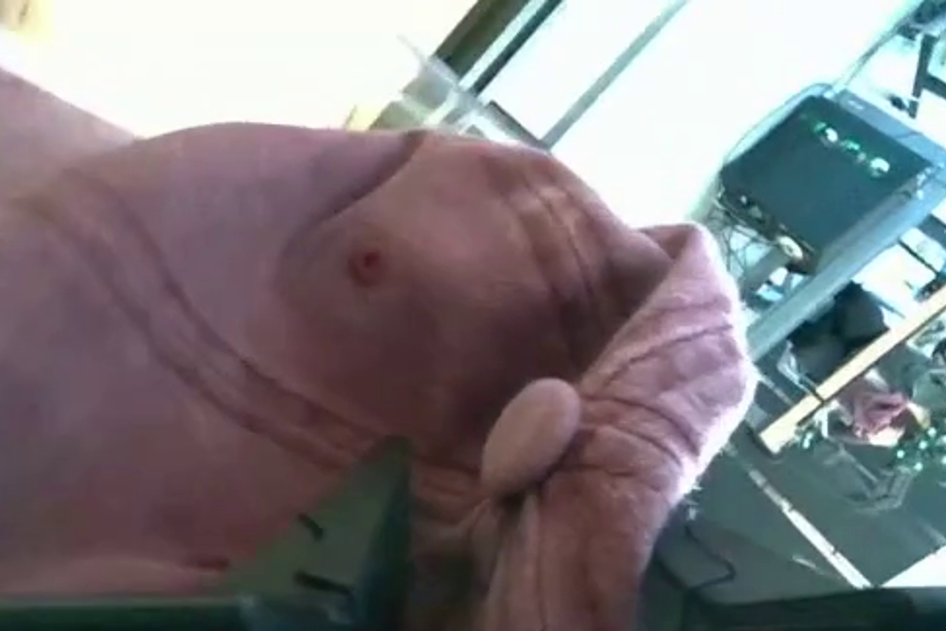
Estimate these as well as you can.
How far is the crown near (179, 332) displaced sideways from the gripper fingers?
5.1 centimeters to the left, approximately.
